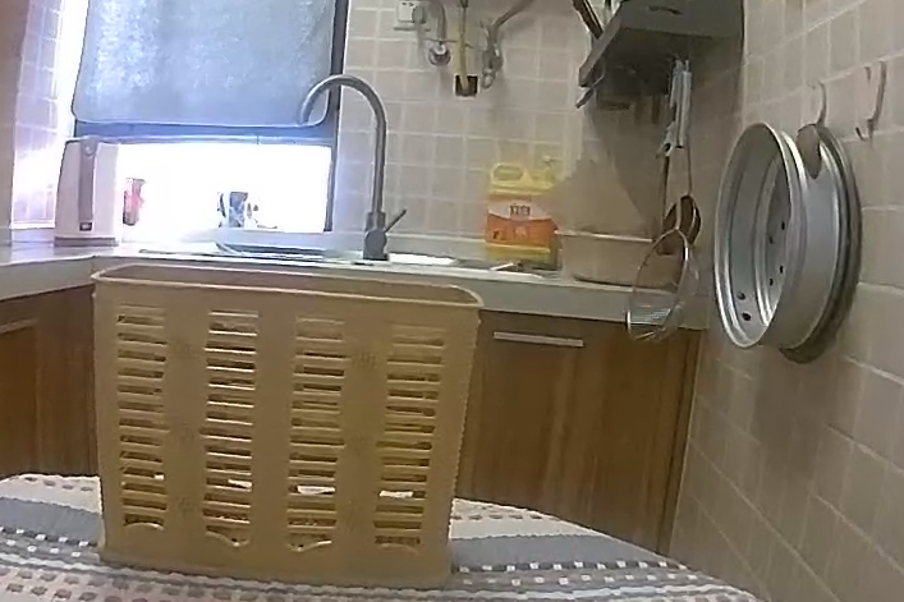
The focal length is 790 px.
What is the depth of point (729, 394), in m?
1.062
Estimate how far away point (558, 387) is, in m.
1.257
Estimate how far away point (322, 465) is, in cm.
37.2
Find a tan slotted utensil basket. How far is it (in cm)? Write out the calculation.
Pixel: (287, 430)
Endpoints: (95, 415), (465, 430)
Span in the image = √((465 − 95)² + (430 − 415)²) = 370 px
Actual span ≈ 18.2 cm
Distance from the camera = focal length × actual span ÷ span in the image = 790 × 18.2 ÷ 370 = 38.9 cm
